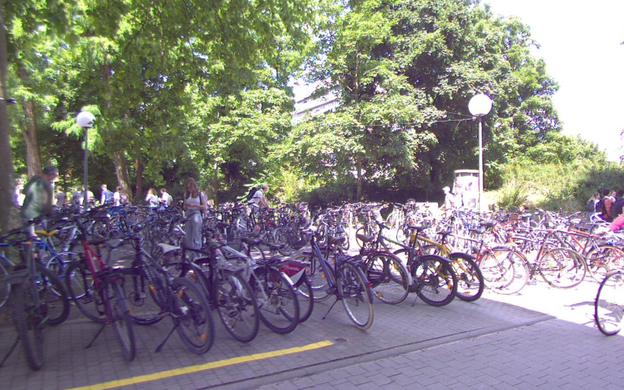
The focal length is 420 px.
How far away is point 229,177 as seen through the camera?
30.3 meters

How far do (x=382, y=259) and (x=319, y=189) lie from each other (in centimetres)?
1934

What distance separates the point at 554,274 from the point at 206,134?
20226mm

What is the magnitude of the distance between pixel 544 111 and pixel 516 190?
436 inches

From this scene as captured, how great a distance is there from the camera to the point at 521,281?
708 centimetres

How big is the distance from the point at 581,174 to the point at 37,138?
33997mm

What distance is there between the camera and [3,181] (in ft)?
17.3

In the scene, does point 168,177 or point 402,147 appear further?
point 168,177

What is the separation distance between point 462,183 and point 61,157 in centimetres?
2449

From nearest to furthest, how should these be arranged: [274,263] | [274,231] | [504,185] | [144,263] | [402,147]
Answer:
1. [144,263]
2. [274,263]
3. [274,231]
4. [402,147]
5. [504,185]

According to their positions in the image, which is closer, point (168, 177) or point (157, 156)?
point (157, 156)

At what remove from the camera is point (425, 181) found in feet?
74.9

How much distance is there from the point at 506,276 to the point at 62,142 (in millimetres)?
28989

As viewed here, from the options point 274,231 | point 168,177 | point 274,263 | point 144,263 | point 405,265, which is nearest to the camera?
point 405,265

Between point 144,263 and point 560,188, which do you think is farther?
point 560,188

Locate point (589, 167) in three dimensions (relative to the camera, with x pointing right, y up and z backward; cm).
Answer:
(1701, 164, -2569)

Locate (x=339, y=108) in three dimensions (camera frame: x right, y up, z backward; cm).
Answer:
(131, 389, -1965)

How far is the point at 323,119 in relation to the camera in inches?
728

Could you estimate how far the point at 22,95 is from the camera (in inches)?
822

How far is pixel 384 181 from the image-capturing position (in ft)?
87.0

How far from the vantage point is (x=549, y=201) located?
22.9 meters

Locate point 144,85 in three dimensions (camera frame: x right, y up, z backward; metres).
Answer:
(-4.27, 2.66, -10.60)

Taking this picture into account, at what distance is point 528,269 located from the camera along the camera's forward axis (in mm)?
7108
